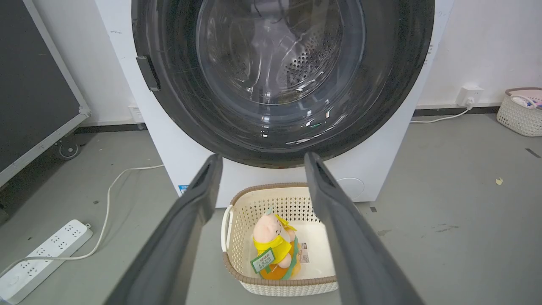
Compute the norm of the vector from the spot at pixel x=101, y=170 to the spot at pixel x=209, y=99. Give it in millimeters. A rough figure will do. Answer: 795 mm
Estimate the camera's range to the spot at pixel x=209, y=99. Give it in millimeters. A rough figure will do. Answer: 423 mm
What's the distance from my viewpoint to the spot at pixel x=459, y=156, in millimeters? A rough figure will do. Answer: 815 mm
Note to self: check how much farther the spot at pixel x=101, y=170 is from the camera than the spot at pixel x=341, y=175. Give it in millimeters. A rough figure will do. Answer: 326 mm
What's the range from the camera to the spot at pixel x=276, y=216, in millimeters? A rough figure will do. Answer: 518 mm
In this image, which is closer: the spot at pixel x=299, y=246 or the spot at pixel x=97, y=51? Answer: The spot at pixel x=299, y=246
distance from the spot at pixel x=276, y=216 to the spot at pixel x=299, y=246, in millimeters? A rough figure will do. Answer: 129 mm
